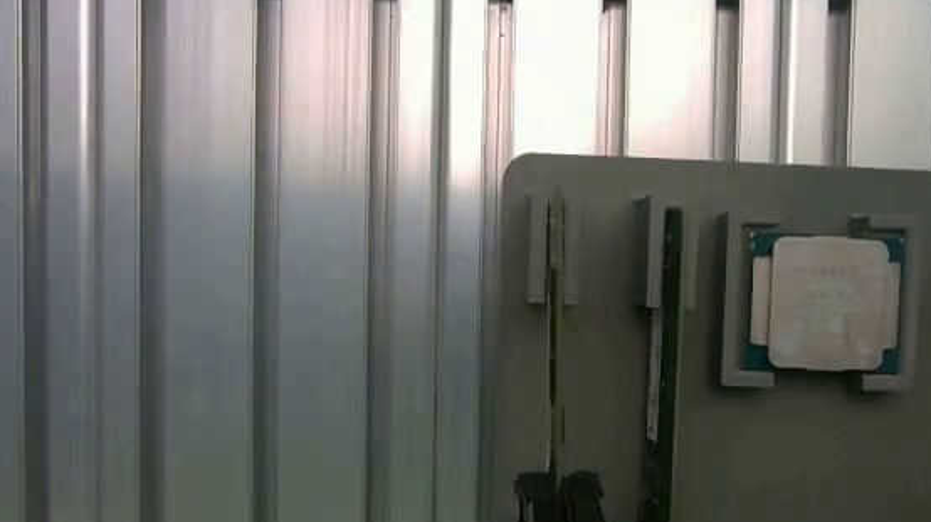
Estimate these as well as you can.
the square silver processor at <824, 291> camera distance: 214 mm.
the square silver processor at <824, 291> width across: 49 mm.
